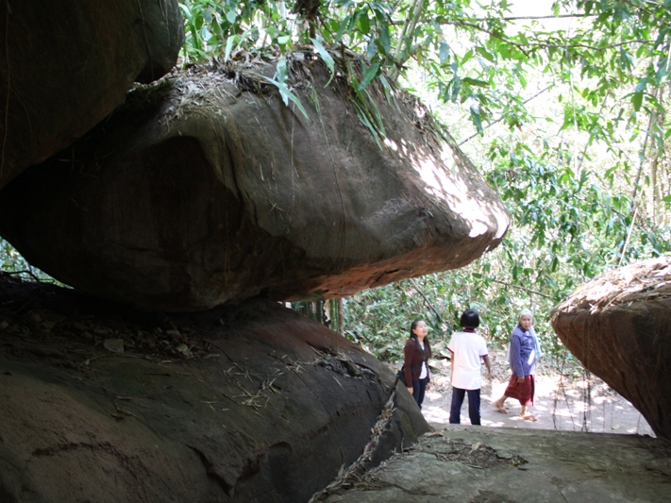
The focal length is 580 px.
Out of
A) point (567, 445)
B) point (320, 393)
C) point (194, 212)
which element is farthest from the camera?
point (567, 445)

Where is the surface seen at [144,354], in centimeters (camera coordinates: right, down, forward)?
(-108, 58, 329)

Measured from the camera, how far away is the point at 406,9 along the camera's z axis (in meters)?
5.30

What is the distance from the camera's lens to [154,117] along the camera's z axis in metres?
3.05

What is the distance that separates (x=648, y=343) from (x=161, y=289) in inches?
146

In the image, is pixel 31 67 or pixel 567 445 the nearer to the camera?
pixel 31 67

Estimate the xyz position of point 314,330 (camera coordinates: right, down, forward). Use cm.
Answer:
(-17, 65, 471)

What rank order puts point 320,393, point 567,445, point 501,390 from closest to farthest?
point 320,393 < point 567,445 < point 501,390

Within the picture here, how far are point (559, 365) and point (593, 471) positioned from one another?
5762 millimetres

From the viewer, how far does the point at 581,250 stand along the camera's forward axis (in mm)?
7285

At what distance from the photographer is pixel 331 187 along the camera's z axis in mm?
3649

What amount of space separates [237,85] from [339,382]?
6.95 feet

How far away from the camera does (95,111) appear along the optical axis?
8.81 ft

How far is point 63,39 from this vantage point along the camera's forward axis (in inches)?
93.3

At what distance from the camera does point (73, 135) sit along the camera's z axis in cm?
271

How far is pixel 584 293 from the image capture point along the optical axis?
5.11 meters

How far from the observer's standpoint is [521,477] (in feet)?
12.4

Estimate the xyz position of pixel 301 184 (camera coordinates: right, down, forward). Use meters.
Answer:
(-0.20, -0.40, 3.46)

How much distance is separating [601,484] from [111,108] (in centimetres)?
368

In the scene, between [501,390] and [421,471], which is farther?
[501,390]

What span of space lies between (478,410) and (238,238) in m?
3.94

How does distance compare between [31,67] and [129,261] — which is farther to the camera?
[129,261]

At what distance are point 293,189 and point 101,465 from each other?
1.78m
